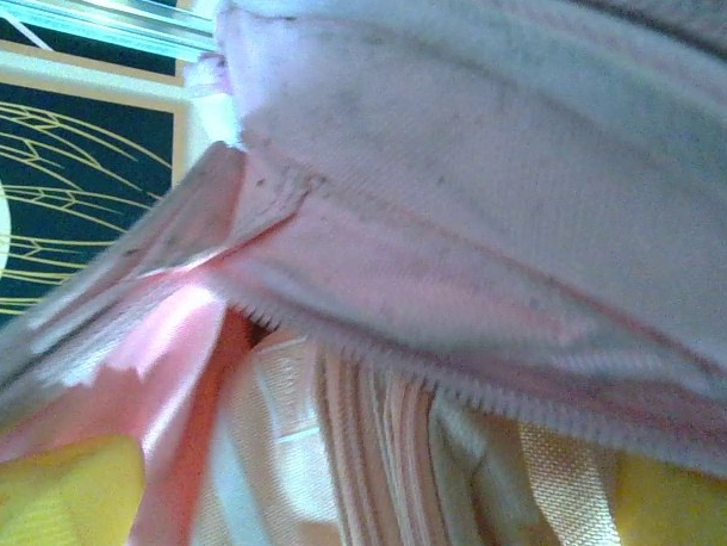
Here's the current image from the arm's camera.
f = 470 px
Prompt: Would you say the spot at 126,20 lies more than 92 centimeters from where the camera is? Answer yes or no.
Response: no

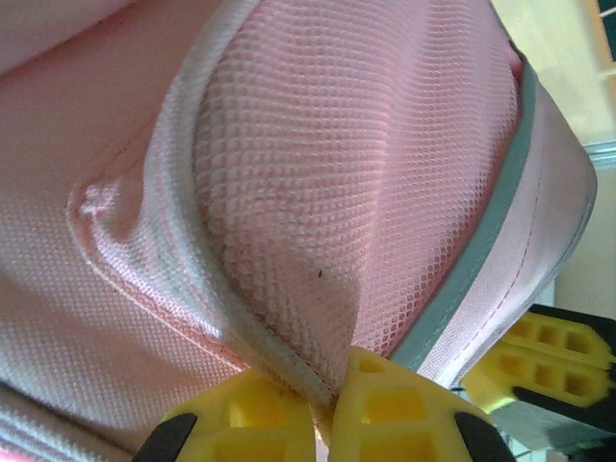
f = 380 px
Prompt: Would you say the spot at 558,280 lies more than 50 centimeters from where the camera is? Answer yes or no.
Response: yes

